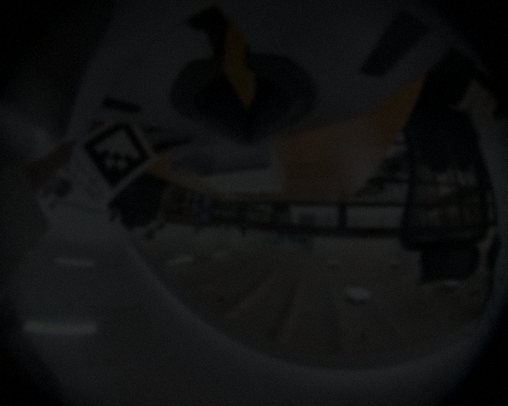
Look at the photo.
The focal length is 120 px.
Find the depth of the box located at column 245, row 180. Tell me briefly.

0.34 m.

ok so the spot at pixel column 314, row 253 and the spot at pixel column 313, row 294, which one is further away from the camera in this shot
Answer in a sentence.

The spot at pixel column 314, row 253 is deeper.

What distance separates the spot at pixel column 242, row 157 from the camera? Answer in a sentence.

The spot at pixel column 242, row 157 sits about 0.33 m away.

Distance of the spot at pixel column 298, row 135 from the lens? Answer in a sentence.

The spot at pixel column 298, row 135 sits about 0.23 m away.

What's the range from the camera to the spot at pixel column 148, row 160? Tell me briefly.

About 0.11 m from the camera.

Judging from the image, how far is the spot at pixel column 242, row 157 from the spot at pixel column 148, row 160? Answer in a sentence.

I'd say 0.26 m.

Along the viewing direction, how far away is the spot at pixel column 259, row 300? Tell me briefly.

Close to 3.59 m.

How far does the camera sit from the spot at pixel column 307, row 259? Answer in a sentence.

I'd estimate 5.15 m.

